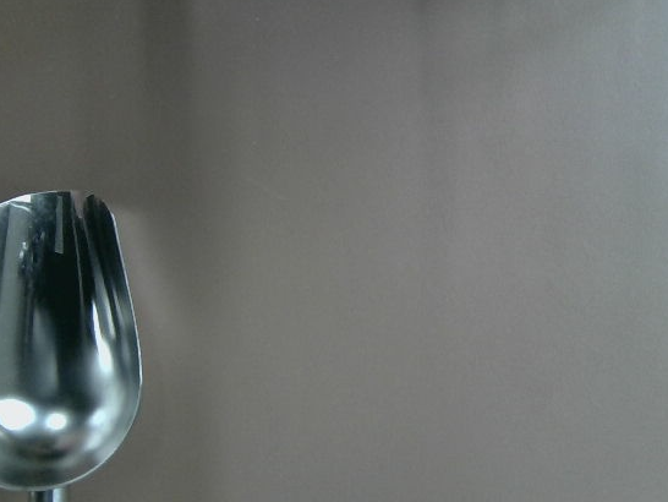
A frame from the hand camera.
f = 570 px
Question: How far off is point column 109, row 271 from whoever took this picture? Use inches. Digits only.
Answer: 11.8

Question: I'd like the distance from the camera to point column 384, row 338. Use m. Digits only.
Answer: 0.323

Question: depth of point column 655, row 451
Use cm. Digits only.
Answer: 33.5

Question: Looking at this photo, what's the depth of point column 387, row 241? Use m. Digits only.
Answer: 0.319

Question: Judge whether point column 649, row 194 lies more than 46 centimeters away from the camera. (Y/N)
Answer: N

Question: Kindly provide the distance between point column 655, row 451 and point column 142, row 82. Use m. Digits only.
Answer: 0.365

